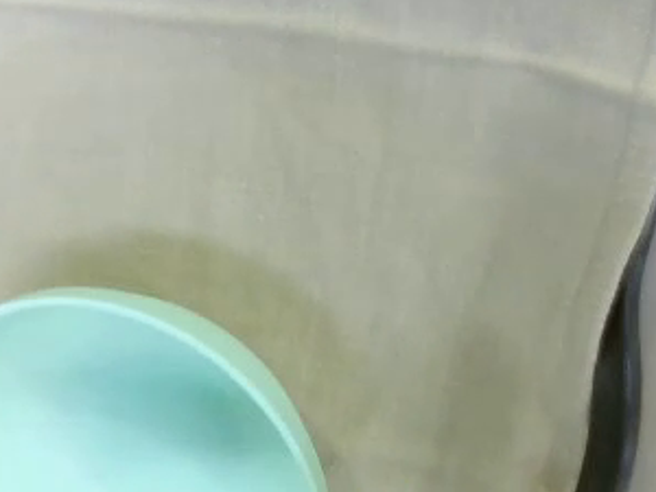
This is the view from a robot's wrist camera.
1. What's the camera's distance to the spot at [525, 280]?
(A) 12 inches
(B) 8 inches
B
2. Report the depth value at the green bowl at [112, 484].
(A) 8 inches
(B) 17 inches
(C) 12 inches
A
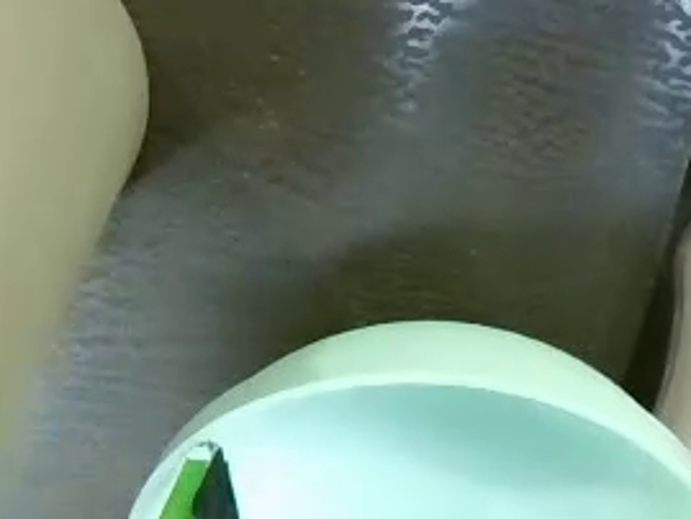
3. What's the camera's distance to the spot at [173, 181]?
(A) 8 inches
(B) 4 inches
A
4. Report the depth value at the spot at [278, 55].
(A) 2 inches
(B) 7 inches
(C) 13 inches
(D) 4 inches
B
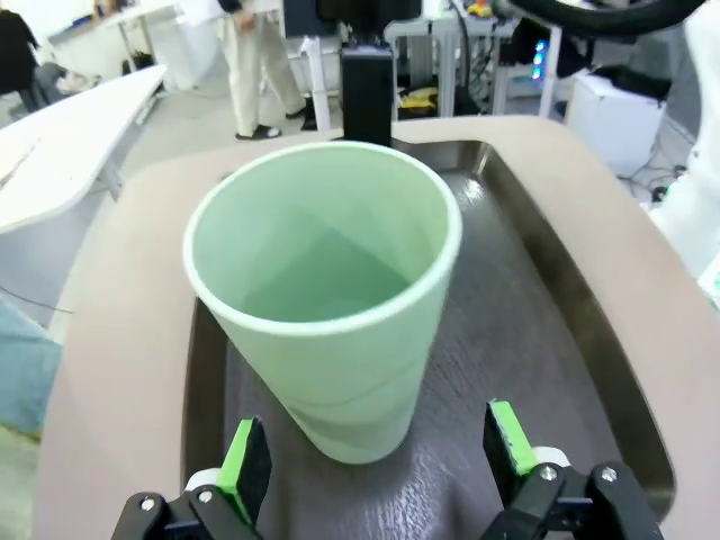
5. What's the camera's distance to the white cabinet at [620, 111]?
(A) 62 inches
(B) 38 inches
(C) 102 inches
A
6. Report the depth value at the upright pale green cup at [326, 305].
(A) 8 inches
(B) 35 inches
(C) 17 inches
A
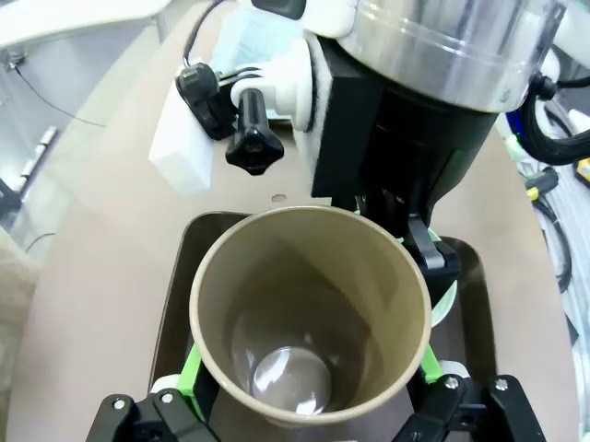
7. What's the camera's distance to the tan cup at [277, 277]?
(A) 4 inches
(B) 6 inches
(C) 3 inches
B
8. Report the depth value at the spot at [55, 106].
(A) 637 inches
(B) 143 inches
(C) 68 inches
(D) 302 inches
C
